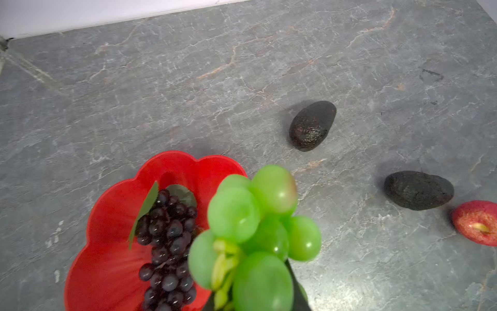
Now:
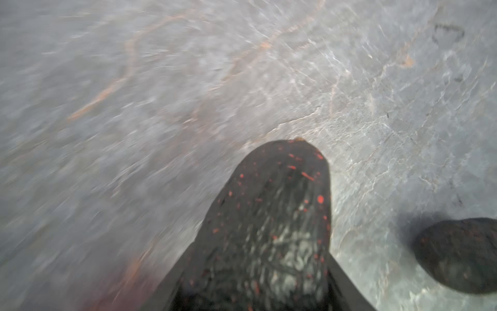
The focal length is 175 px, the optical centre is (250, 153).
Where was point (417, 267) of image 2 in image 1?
[386, 201]
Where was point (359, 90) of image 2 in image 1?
[364, 96]
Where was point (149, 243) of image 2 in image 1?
[228, 147]
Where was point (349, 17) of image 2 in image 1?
[365, 55]
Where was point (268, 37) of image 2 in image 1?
[312, 58]
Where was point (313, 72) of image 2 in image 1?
[337, 81]
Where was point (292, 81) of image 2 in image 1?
[323, 83]
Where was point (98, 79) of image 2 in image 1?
[214, 62]
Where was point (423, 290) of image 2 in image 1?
[388, 215]
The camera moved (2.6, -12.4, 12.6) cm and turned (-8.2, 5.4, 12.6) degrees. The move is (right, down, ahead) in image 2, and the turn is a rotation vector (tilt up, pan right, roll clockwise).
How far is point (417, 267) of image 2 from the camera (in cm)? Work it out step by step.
Match in image 1: (386, 201)
Lens distortion: small, but non-square pixels can throw off triangulation
Depth ≈ 17.7 cm
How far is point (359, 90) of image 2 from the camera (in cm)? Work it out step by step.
Match in image 1: (364, 96)
Lens distortion: small
With the camera's turn undone = (364, 96) rotated by (8.2, -5.4, -12.6) degrees = (331, 48)
Parallax in y = 48 − 90 = -42 px
Pixels from centre = 48 − 153 = -105 px
Depth = (focal length × move down − pixels from centre × move ahead) ÷ parallax = (175 × (-12.4) − (-105) × 12.6) ÷ (-42) = (-2170 − (-1323)) ÷ (-42) = -847 ÷ (-42) = 20.2 cm
